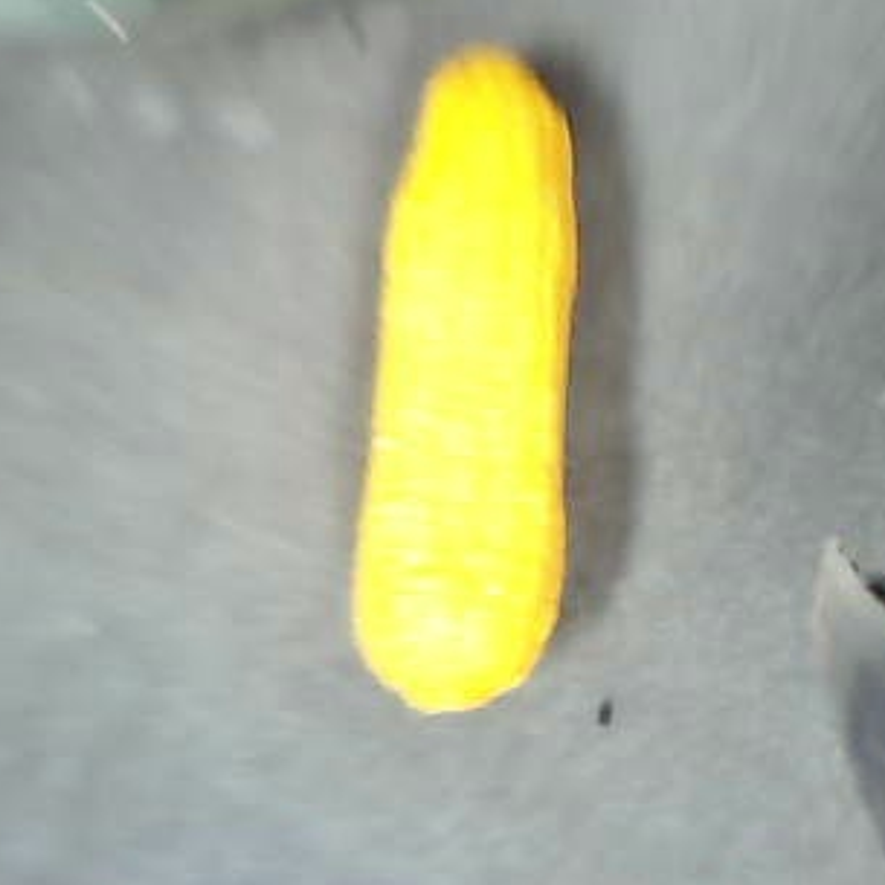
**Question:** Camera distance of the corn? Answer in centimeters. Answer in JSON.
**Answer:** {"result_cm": 26.3}

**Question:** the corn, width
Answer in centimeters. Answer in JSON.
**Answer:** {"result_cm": 4.0}

